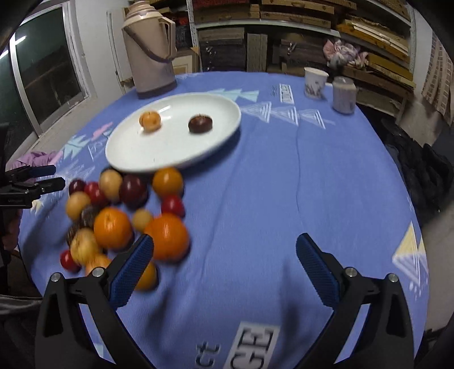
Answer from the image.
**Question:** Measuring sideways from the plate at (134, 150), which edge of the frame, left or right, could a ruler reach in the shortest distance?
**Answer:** left

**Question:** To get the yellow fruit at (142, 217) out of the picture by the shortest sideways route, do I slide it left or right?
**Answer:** left

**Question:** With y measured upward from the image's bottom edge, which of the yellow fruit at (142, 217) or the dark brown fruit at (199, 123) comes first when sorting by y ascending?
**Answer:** the yellow fruit

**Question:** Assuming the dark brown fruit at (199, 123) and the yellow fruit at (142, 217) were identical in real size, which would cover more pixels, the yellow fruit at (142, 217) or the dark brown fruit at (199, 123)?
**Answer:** the yellow fruit

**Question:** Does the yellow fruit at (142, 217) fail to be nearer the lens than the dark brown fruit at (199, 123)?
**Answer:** no

